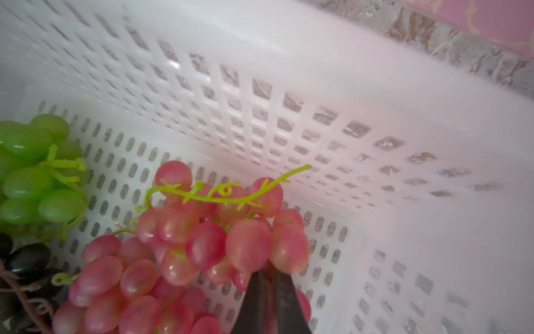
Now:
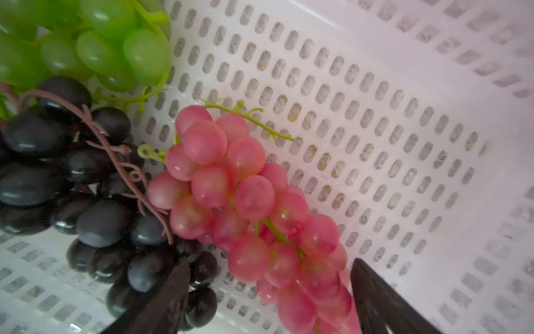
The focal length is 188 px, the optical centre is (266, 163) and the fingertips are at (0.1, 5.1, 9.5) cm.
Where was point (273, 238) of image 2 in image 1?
out of view
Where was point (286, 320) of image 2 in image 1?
out of view
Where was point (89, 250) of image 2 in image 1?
out of view
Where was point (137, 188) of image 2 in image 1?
[42, 320]
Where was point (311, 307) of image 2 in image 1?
out of view
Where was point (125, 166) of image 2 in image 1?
[33, 302]
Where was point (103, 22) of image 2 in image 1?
[20, 195]
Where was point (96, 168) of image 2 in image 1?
[7, 306]
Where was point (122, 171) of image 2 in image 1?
[29, 307]
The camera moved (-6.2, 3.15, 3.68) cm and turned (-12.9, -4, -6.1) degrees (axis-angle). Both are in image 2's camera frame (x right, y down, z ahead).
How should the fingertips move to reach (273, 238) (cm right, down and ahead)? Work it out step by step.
In image 1: out of view, so can't triangulate
Depth ≈ 9.2 cm
Right of the camera ≈ 0.3 cm
Down from the camera ≈ 3.4 cm
Offset = (right, down, depth) - fingertips = (0.3, 3.4, 9.2) - (0.1, 5.1, 9.5) = (0.2, -1.7, -0.3) cm
Is that point where the fingertips would close? maybe
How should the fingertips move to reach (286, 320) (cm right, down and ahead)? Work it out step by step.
In image 1: out of view, so can't triangulate
Depth ≈ 8.8 cm
Right of the camera ≈ 0.9 cm
Down from the camera ≈ 6.9 cm
Offset = (right, down, depth) - fingertips = (0.9, 6.9, 8.8) - (0.1, 5.1, 9.5) = (0.8, 1.8, -0.7) cm
Is that point where the fingertips would close? maybe
